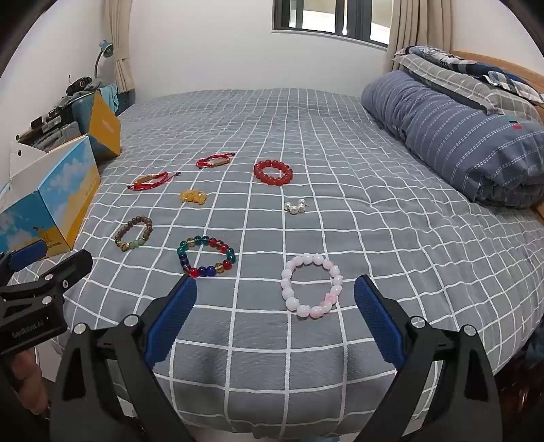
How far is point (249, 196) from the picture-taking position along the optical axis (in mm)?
309

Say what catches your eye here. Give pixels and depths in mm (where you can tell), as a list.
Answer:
- grey checked cloth bedsheet (305, 340): 157 mm
- multicoloured glass-like bead bracelet (206, 255)

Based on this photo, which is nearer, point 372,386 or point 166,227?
point 372,386

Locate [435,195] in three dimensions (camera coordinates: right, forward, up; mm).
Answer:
(311, 326, 51)

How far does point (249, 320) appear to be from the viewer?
168 millimetres

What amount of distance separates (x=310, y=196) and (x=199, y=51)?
1.252 metres

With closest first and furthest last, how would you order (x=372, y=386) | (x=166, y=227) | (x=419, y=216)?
1. (x=372, y=386)
2. (x=166, y=227)
3. (x=419, y=216)

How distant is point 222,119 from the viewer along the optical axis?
713 mm

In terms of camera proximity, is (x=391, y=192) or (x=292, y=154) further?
(x=292, y=154)

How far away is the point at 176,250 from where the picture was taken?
227mm

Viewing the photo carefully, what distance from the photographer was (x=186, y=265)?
0.207 m

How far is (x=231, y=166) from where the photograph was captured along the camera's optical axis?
39.2cm

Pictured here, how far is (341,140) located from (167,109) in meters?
0.913

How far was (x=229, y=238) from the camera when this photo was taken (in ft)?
0.812

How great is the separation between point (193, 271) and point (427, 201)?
0.387 meters

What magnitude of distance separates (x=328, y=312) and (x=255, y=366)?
0.083 m

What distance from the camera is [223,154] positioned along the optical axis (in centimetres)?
42.3

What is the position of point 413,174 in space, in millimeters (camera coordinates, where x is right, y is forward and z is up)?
(311, 396, 106)
